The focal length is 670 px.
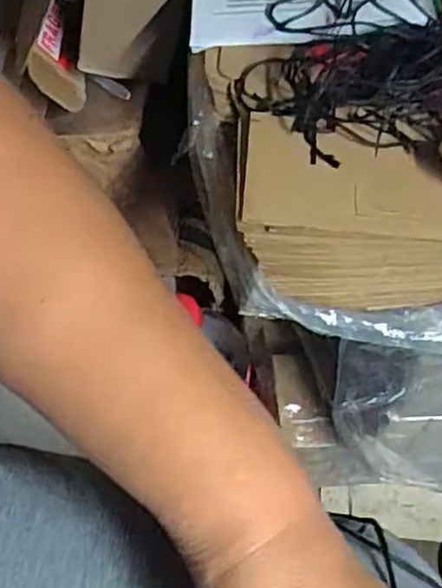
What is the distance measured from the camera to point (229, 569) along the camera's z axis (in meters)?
0.21

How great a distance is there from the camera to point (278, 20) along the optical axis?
16.59 inches

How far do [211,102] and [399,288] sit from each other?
0.17 m

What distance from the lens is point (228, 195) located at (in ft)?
1.27

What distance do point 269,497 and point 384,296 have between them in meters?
0.18

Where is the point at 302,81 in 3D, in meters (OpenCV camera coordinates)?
(0.049, -0.127, 0.395)

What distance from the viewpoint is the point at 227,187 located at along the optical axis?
39.1cm

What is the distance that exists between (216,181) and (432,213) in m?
0.13

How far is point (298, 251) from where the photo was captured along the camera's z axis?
1.174ft

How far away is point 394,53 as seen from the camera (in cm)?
38.7

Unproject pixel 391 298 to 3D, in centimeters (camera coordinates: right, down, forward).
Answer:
(9.5, 0.2, 37.1)

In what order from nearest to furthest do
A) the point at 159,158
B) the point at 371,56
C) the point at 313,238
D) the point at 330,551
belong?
the point at 330,551, the point at 313,238, the point at 371,56, the point at 159,158

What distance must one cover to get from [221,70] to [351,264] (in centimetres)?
15.4

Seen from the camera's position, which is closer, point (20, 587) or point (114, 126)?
point (20, 587)

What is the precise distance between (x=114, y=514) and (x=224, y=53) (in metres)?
0.28

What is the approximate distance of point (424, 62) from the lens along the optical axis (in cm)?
37.5

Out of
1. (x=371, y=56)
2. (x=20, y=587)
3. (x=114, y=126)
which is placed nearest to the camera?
(x=20, y=587)

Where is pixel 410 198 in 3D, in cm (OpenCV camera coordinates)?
(10.2, -5.1, 35.6)

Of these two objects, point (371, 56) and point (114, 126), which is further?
point (114, 126)

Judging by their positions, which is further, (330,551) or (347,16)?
(347,16)

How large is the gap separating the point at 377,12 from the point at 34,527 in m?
0.34

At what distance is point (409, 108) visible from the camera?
0.39 m

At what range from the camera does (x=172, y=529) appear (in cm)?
22.7
